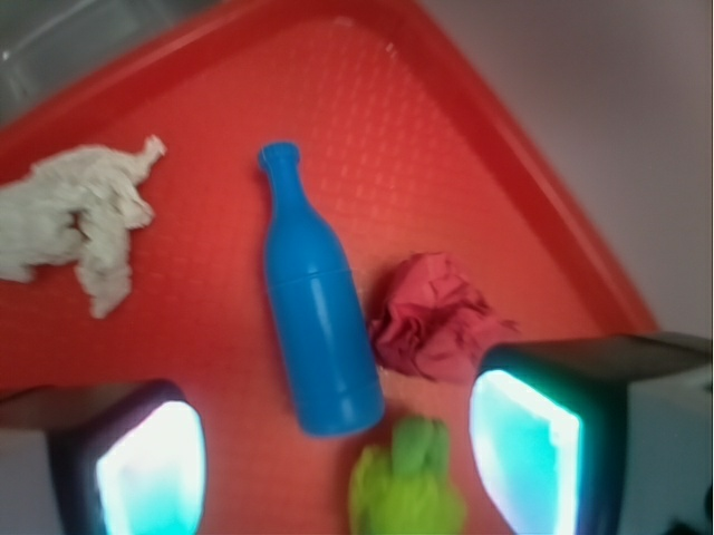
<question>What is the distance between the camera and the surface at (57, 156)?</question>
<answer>about 14.0 centimetres</answer>
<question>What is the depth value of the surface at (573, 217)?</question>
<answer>about 17.2 centimetres</answer>
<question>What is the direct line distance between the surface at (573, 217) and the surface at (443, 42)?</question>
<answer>about 10.8 centimetres</answer>
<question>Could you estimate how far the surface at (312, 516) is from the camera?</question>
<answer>about 14.5 centimetres</answer>
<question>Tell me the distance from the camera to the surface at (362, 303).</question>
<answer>about 16.2 centimetres</answer>
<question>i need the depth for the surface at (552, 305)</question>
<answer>about 17.6 centimetres</answer>
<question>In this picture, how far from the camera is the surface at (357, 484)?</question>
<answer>about 12.9 centimetres</answer>
